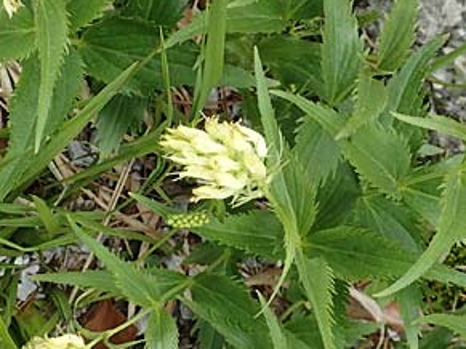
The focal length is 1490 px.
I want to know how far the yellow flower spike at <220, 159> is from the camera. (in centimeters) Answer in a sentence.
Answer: It's 41 centimetres away.
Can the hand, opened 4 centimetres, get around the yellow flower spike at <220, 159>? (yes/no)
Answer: yes
